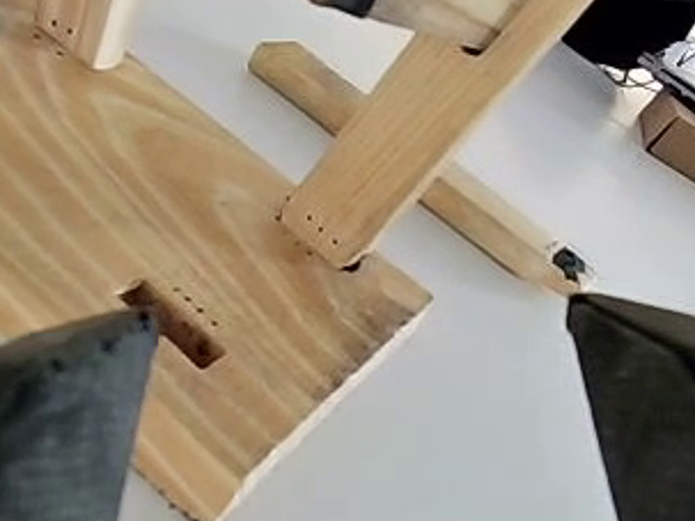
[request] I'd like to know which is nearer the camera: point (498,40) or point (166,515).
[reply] Point (166,515)
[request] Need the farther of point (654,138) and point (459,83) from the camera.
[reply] Point (654,138)
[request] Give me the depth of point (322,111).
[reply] 37.9cm
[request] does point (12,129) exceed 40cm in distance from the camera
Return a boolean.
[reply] False
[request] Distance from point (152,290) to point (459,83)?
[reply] 11.3cm
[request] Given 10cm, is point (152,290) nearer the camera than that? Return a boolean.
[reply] False
